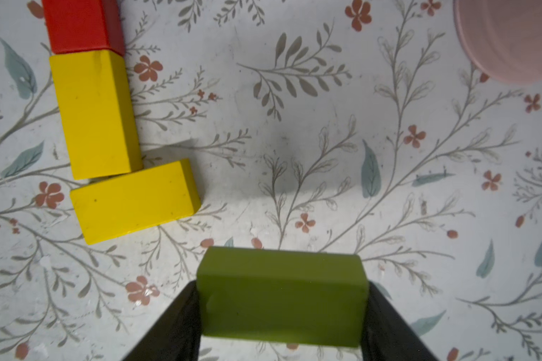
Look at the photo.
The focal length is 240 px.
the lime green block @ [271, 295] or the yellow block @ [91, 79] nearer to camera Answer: The closer one is the lime green block.
